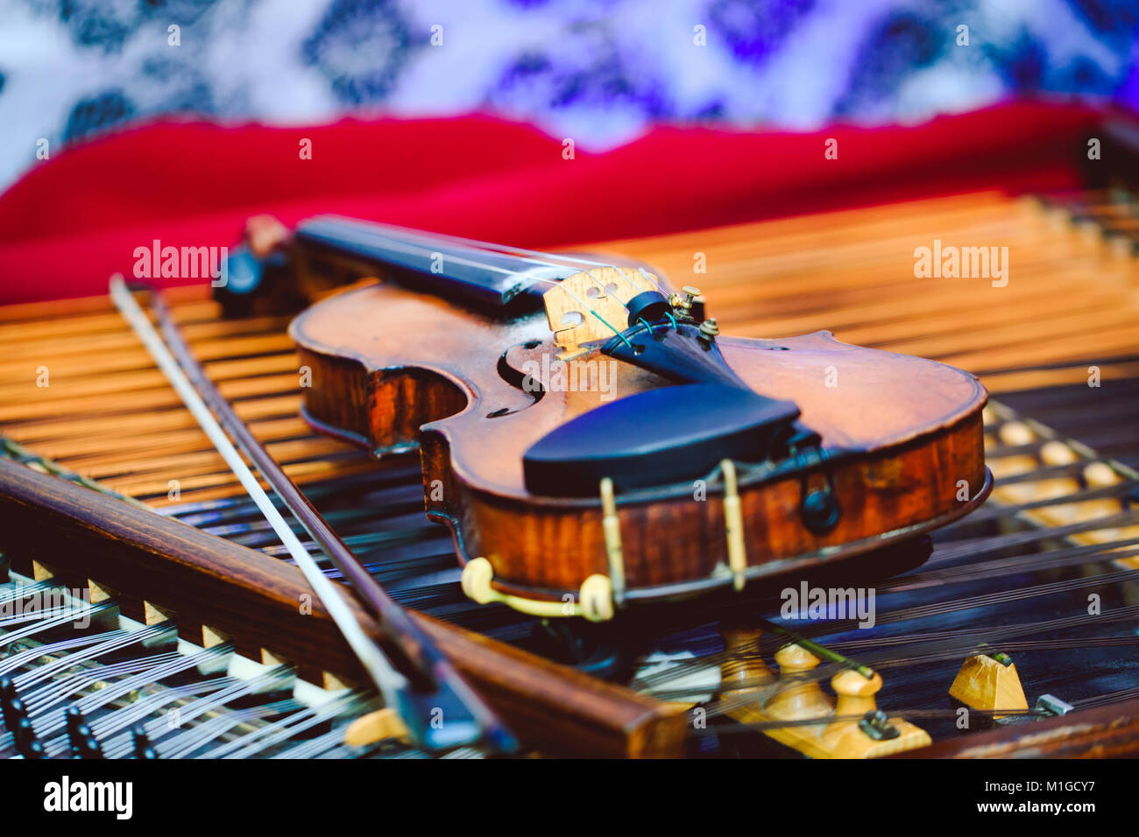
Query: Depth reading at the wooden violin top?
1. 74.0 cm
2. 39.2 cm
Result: 1. 74.0 cm
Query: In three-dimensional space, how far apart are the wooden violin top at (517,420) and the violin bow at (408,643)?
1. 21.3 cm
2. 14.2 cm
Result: 2. 14.2 cm
